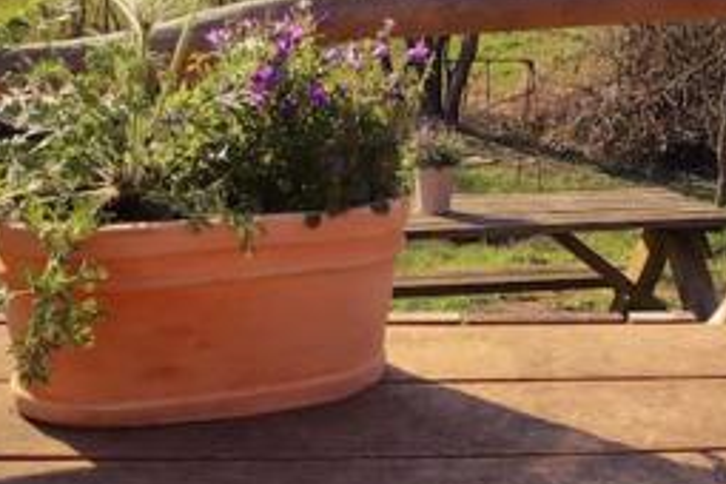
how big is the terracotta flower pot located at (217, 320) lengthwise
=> Roughly 0.38 metres at its longest.
